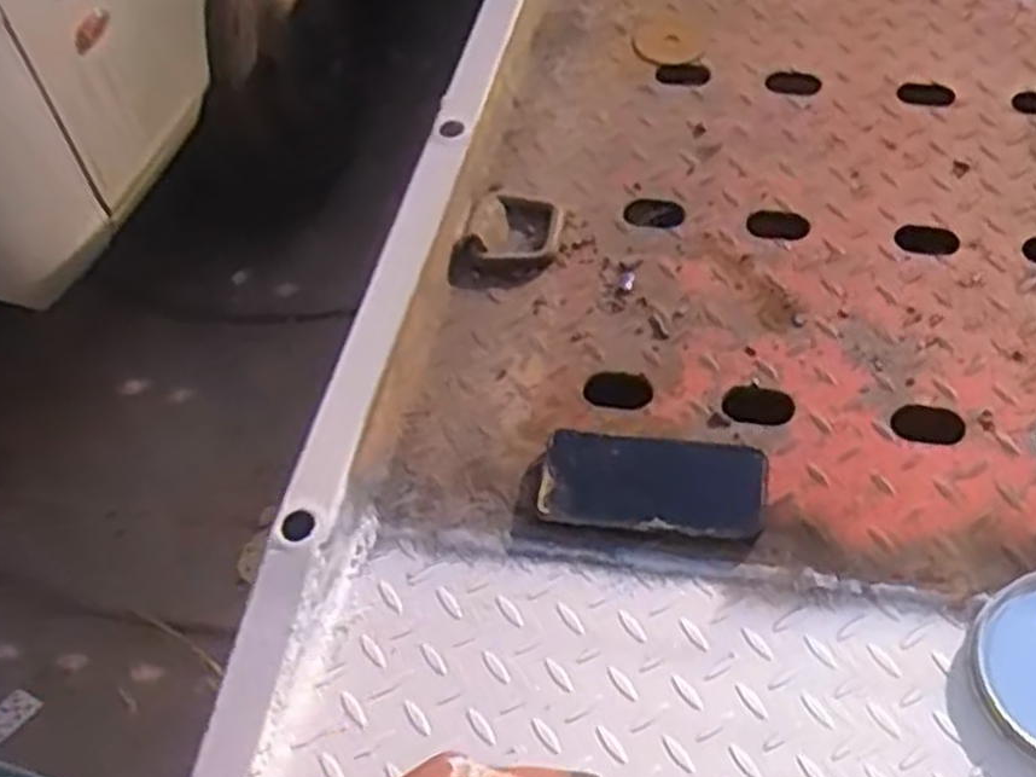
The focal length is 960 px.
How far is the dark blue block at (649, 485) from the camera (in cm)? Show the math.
Endpoints: (539, 475), (766, 495)
Physical span: about 16.4 cm
Span in pixels = sqrt((766 - 539)^2 + (495 - 475)^2) = 228 px
Depth = focal length * physical span / span in pixels = 960 * 16.4 / 228 = 69.1 cm
